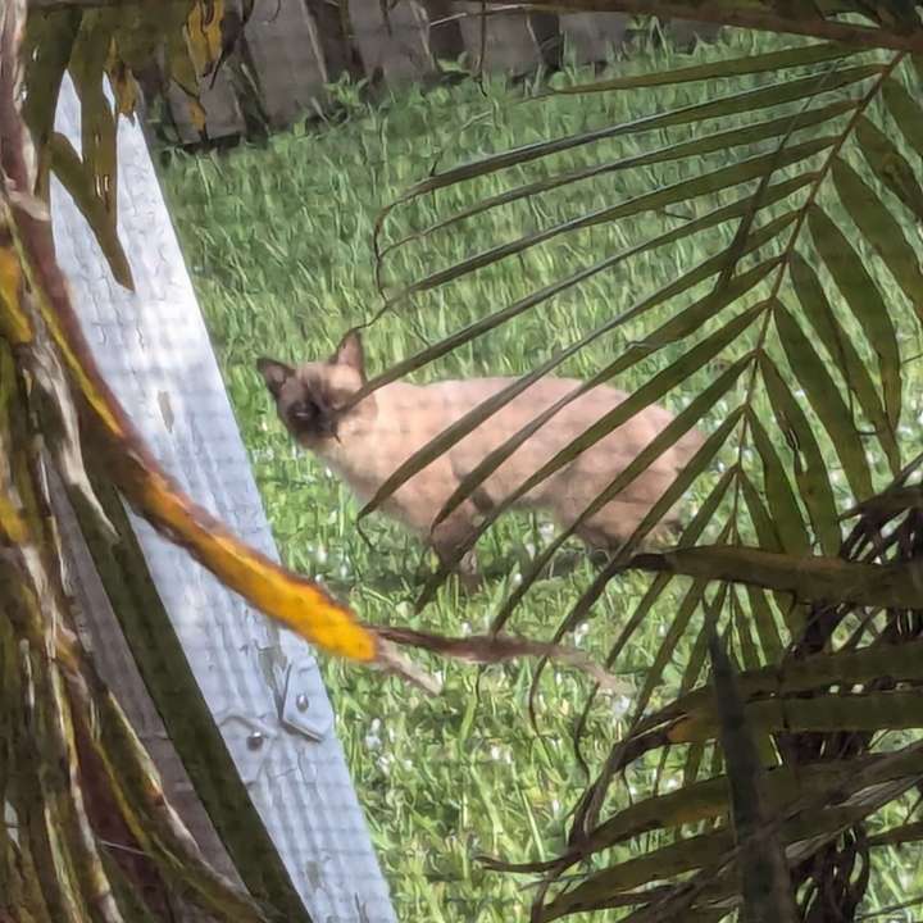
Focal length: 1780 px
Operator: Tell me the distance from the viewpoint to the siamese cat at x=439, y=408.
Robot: 1823 millimetres, roughly.
